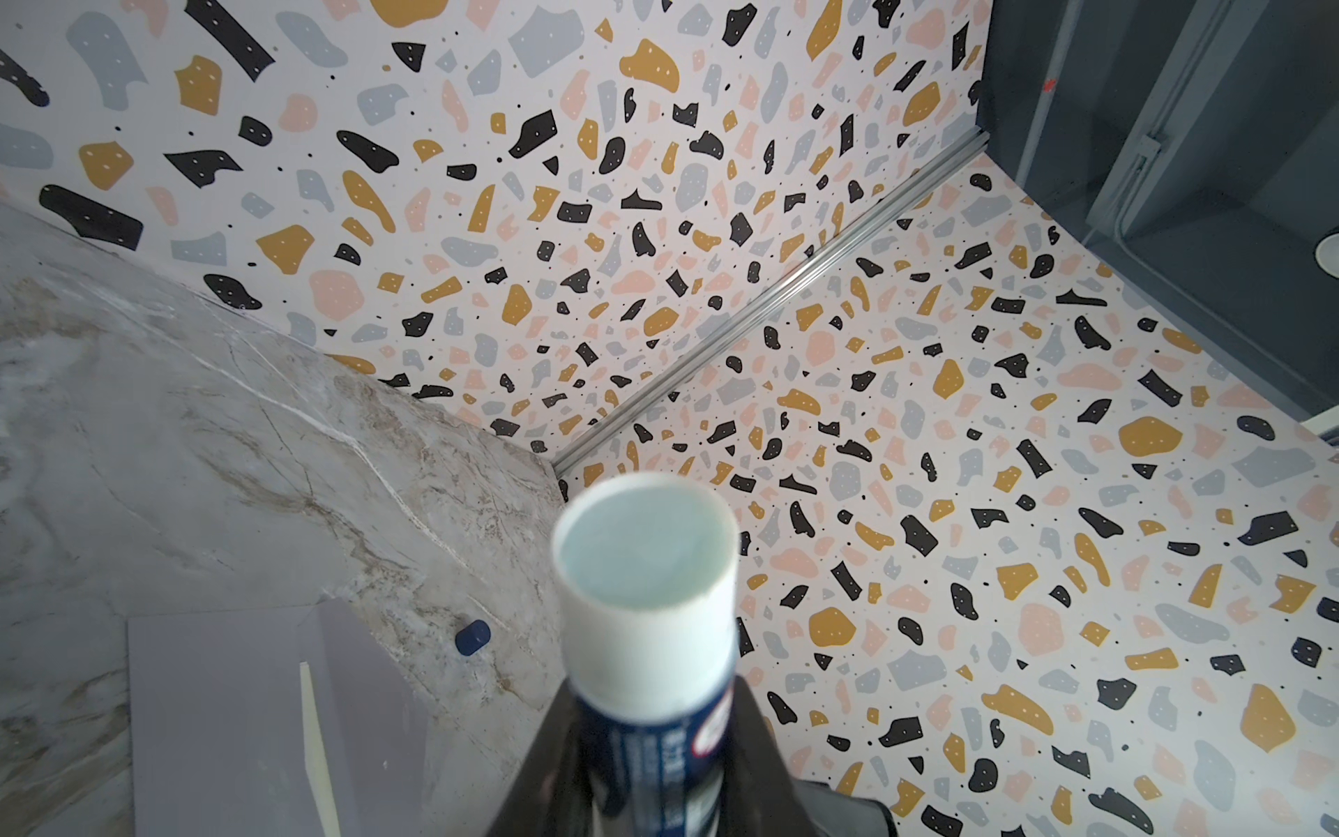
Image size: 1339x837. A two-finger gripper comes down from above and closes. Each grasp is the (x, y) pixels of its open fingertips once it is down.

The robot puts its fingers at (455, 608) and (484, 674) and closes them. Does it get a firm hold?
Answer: Yes

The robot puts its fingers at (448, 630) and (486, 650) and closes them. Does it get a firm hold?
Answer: Yes

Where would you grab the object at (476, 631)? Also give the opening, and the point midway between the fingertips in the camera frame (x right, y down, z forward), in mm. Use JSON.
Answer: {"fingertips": [[457, 621], [480, 662]], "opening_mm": 46, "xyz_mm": [-197, 193, 486]}

